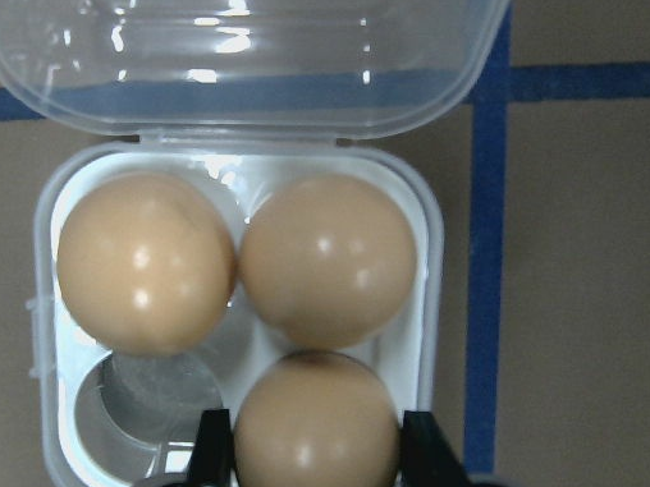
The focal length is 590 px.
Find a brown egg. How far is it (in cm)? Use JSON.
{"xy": [315, 428], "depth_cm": 13.3}
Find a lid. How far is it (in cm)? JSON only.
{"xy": [298, 41], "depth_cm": 17.1}
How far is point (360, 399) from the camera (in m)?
0.139
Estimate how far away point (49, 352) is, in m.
0.181
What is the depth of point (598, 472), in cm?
19.0
